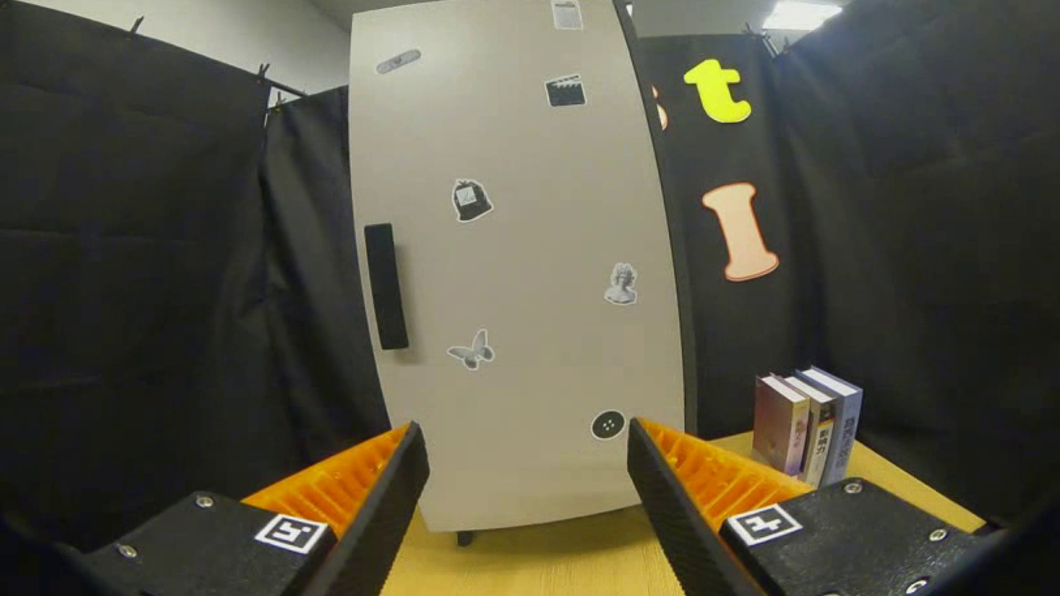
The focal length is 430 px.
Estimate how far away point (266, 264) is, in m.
1.155
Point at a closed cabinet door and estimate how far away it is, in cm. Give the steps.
Position in the image: (520, 257)
Edges: (364, 278), (670, 238)
Size in the image = √((670 − 364)² + (278 − 238)²) = 309 px
Real size ≈ 26.8 cm
Depth = focal length × real size ÷ size in the image = 430 × 26.8 ÷ 309 = 37.3 cm
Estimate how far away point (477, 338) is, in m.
0.351
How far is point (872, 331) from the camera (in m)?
0.759
